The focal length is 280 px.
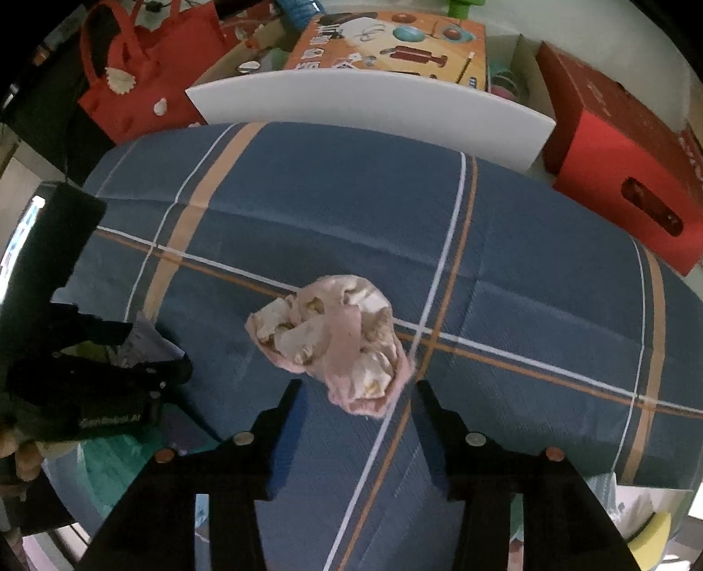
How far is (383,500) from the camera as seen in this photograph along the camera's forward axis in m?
0.130

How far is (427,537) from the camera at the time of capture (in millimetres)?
117

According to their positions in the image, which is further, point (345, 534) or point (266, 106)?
point (266, 106)

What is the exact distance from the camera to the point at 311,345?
137 millimetres

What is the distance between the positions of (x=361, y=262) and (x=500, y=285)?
0.092m

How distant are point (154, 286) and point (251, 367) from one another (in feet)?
0.389

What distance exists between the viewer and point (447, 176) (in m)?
0.193

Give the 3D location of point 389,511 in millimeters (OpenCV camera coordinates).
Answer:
(23, 137, 127)

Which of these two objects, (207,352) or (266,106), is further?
(266,106)

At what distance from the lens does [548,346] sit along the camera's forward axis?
0.480 ft

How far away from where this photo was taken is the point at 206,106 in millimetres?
261

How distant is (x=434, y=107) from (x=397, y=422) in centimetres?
24.9

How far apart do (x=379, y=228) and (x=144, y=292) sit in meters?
0.201

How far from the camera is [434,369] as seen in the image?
152 millimetres

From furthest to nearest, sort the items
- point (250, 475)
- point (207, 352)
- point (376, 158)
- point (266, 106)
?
point (266, 106), point (376, 158), point (207, 352), point (250, 475)

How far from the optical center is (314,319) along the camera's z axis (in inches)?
5.68

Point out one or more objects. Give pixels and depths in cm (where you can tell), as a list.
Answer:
- white board (369, 108): 22.4 cm
- red box (622, 176)
- red bag (140, 72)

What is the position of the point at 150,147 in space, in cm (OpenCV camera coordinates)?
(-26.0, -18.9, 26.0)
